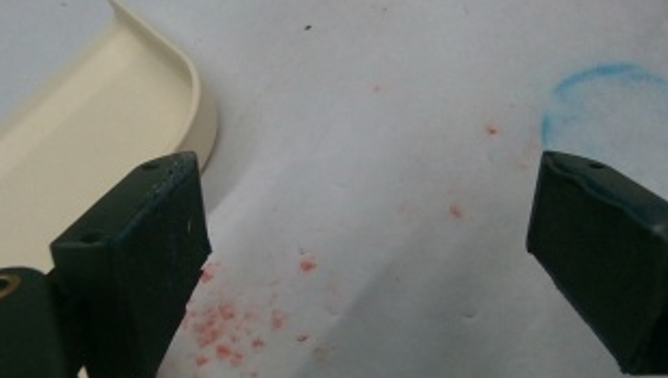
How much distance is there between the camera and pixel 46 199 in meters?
0.177

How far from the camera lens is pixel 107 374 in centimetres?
7.8

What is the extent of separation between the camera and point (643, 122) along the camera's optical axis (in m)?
0.132

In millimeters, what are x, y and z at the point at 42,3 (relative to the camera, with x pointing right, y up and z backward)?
(-150, 95, -248)

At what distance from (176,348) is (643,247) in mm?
122

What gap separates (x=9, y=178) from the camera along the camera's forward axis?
188 mm

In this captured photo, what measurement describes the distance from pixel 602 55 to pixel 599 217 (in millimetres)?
90

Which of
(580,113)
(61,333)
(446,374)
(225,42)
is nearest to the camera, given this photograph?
(61,333)

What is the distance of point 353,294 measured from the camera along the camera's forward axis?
13.1cm

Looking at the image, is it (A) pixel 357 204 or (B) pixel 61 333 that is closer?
(B) pixel 61 333

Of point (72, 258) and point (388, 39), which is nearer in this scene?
point (72, 258)

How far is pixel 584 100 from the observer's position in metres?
0.140

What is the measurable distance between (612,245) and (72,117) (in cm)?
19.7

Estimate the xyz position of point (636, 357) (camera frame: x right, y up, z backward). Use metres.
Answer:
(0.048, -0.027, -0.072)

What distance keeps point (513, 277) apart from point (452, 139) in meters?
0.047

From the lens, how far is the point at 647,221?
0.230ft

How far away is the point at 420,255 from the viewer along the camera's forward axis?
0.430 feet

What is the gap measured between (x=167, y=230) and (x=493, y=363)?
0.083 meters

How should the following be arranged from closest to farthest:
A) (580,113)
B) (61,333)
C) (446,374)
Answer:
(61,333), (446,374), (580,113)

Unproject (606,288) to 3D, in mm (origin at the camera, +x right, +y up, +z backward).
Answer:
(47, -17, -78)

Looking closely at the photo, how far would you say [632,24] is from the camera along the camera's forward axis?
0.484ft

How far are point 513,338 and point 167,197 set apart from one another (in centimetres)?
8.8

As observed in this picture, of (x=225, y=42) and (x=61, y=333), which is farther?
(x=225, y=42)
